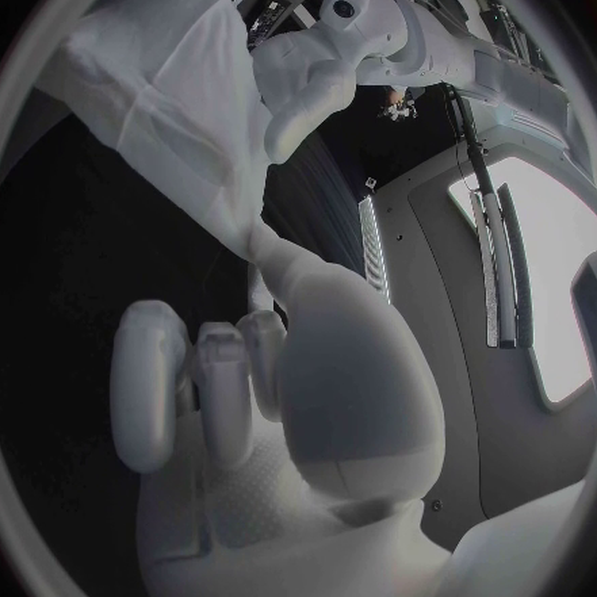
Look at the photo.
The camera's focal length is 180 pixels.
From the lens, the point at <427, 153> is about 192.4cm away.
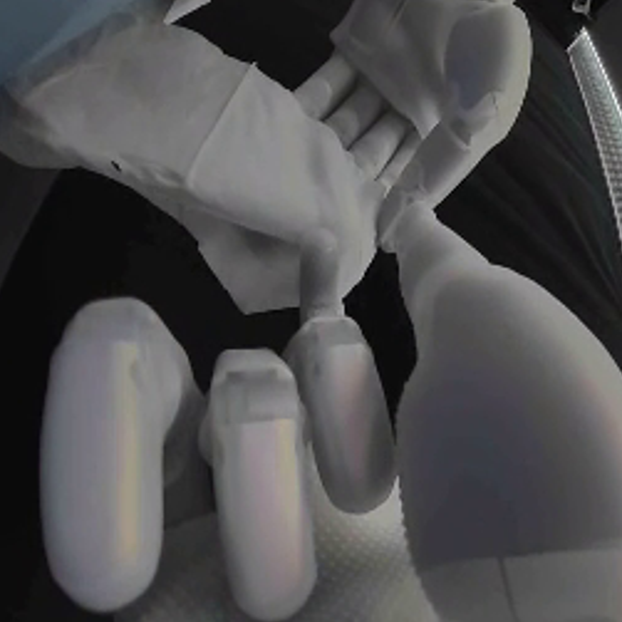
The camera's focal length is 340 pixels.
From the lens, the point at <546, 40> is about 164.1cm away.
